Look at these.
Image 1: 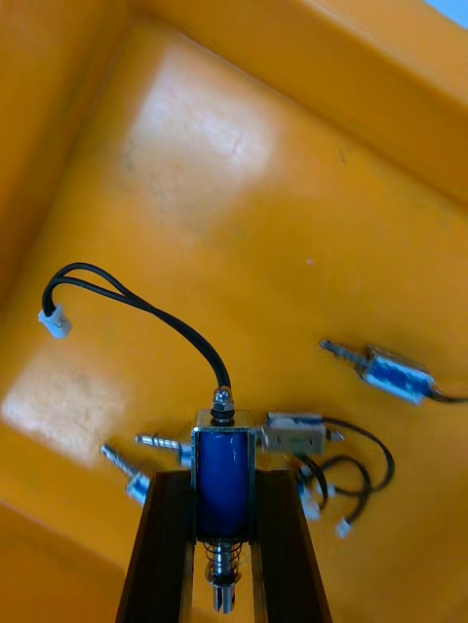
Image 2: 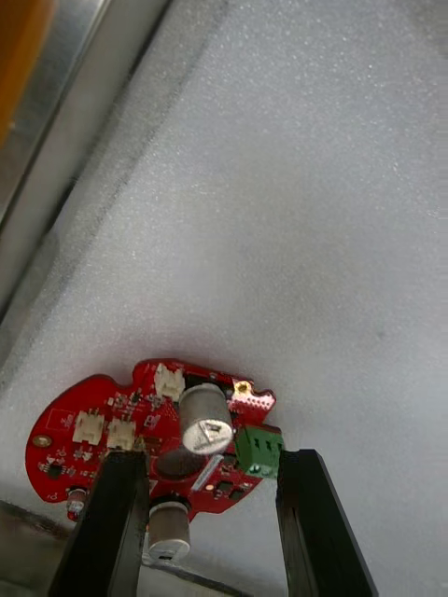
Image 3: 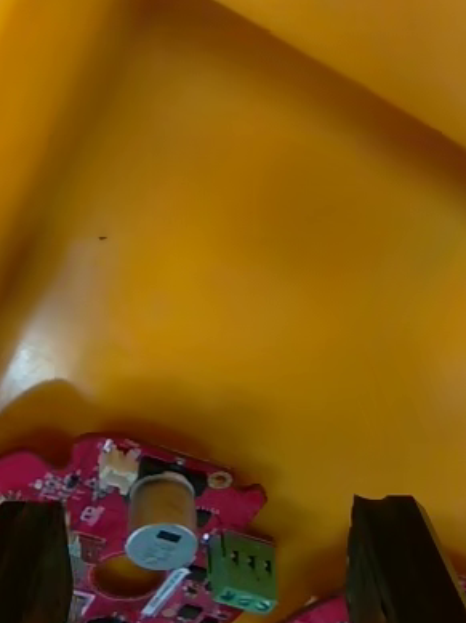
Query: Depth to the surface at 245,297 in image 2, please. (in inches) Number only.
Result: 4.6
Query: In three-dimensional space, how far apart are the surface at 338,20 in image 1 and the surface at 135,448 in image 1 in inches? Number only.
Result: 8.1
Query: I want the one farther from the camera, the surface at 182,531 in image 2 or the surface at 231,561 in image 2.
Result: surface at 231,561 in image 2
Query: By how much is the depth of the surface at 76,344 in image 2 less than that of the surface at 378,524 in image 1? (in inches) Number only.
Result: 3.4
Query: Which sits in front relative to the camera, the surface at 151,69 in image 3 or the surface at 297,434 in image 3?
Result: surface at 151,69 in image 3
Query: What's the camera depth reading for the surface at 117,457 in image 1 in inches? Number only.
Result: 8.2
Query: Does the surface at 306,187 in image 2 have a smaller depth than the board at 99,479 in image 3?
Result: yes
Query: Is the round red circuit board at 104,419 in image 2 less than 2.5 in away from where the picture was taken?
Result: no
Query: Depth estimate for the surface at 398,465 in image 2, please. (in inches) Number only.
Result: 6.1
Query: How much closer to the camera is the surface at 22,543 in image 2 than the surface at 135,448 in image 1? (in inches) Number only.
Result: 2.1
